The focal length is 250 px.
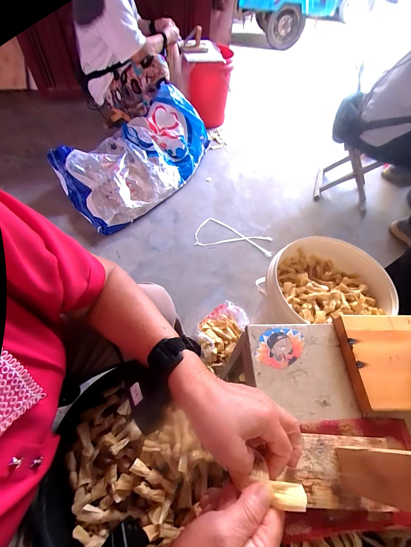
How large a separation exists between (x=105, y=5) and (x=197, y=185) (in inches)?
30.75

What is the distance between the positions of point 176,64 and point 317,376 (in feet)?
5.75

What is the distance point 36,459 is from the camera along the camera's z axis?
257mm

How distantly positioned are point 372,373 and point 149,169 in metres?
1.06

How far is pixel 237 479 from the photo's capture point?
0.748ft

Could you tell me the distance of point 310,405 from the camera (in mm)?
360

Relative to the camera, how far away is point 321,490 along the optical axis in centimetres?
29.2

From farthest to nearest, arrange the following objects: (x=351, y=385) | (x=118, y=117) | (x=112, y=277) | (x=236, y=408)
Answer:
(x=118, y=117) > (x=351, y=385) > (x=112, y=277) > (x=236, y=408)

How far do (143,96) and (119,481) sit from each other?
147.0 centimetres

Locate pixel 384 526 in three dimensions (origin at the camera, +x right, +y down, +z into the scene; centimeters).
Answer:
(21.0, 29.7, 29.1)

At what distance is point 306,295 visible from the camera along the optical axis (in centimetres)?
64.5

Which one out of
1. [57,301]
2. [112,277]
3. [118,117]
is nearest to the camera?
[57,301]

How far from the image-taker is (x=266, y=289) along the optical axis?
0.62 meters

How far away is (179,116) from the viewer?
1159 millimetres

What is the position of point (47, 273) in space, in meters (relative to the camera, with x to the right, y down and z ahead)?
(-0.157, 0.000, 0.247)

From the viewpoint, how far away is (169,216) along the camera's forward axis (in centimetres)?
117.3

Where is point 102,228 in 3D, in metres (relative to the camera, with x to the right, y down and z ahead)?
(-0.426, -0.188, 1.032)

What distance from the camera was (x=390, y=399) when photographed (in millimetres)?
344

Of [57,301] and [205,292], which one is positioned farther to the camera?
[205,292]

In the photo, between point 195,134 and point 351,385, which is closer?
point 351,385

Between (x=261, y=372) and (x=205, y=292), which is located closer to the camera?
(x=261, y=372)

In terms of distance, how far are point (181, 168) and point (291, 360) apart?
113.8 cm

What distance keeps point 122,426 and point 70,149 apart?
1083 mm
